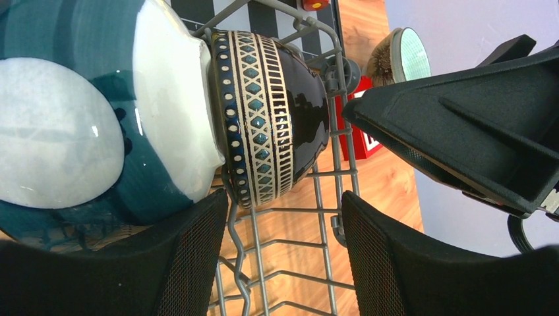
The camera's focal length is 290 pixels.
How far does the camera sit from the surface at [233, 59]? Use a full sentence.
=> The surface at [233, 59] is at a depth of 13.7 cm.
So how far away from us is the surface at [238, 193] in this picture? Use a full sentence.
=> The camera sees the surface at [238, 193] at a depth of 15.1 cm.
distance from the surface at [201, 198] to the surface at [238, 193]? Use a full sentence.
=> distance from the surface at [201, 198] to the surface at [238, 193] is roughly 3.0 cm
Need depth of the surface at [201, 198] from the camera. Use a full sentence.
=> The surface at [201, 198] lies at roughly 12.4 cm from the camera.
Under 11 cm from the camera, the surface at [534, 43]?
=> No.
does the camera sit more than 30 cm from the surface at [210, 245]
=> No.
